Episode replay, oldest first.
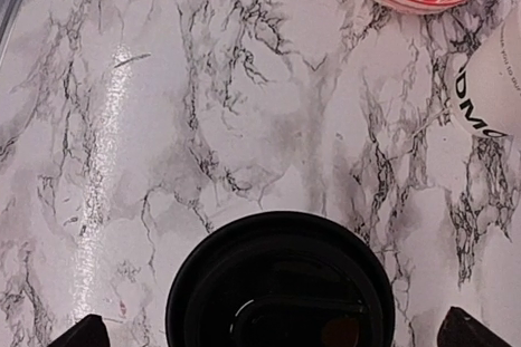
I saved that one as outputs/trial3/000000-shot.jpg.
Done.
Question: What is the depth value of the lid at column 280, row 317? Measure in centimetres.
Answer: 12.6 cm.

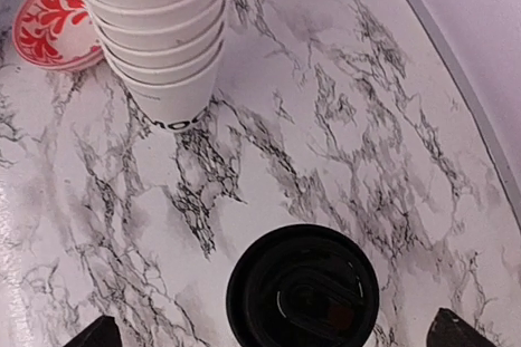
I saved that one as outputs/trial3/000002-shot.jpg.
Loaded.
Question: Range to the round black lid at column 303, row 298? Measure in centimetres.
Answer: 19.6 cm.

